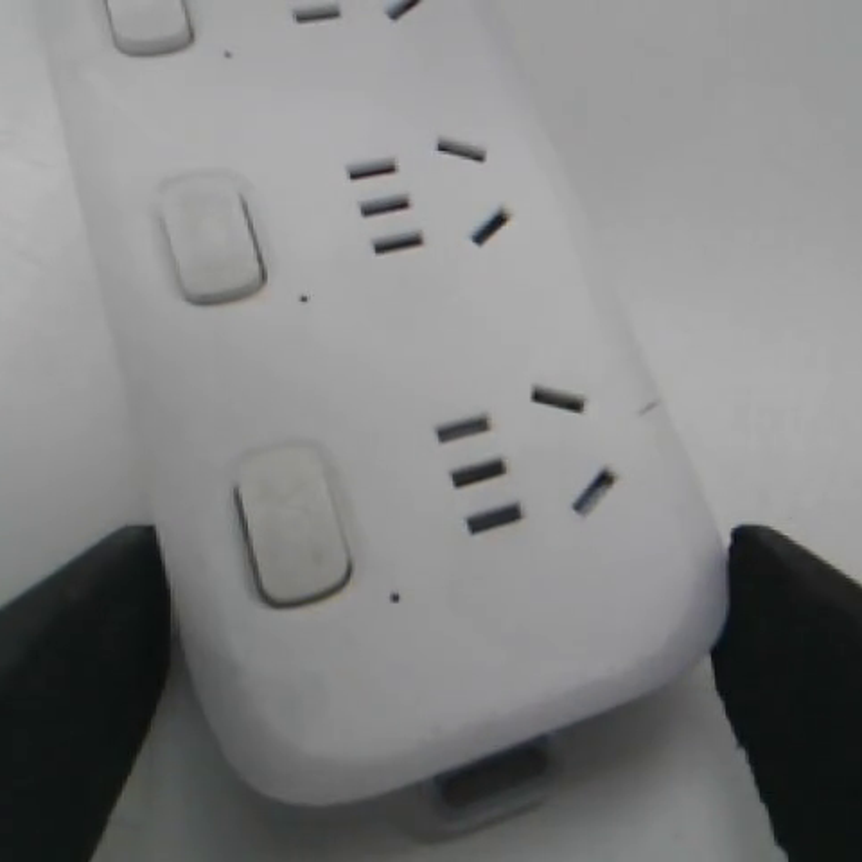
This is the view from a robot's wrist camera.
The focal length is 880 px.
[request] What vertical correction in the tool frame aligns the tool tip with the power strip at (440, 546)?
[reply] 19 mm up
[request] Checking alignment with the switch at (297, 548): does the arm go left or right?
[reply] Left
[request] Looking at the wrist feed, should the fingers be moved up or down to point at the switch at (297, 548)?
[reply] Up
